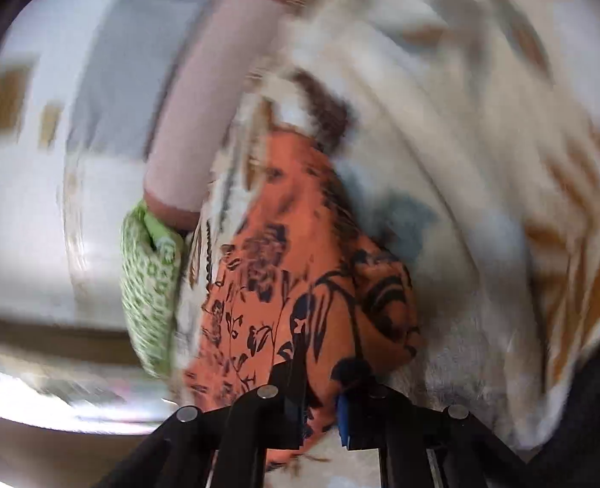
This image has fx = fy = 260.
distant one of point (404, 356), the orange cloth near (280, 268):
orange cloth near (280, 268)
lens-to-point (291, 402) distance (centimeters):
7
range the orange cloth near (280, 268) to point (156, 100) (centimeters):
76
